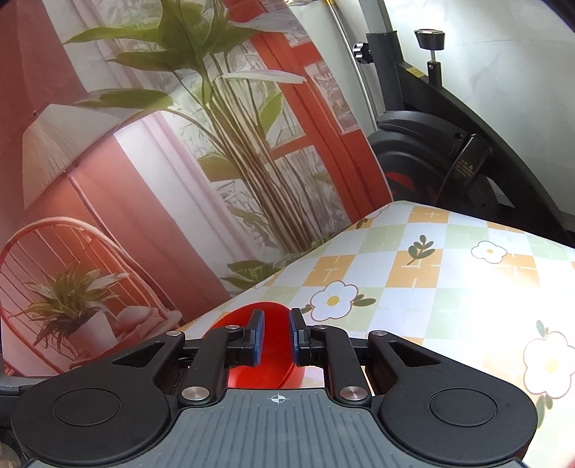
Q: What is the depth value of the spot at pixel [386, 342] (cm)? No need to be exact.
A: Depth: 8cm.
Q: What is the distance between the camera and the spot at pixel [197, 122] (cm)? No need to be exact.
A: It's about 40cm away.
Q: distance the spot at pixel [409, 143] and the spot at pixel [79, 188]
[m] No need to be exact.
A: Around 0.65m, point to point.
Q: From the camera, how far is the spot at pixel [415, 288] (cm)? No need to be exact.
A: Somewhere near 24cm.
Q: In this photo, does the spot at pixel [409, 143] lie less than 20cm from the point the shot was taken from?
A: nope
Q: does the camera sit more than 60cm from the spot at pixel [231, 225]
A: nope
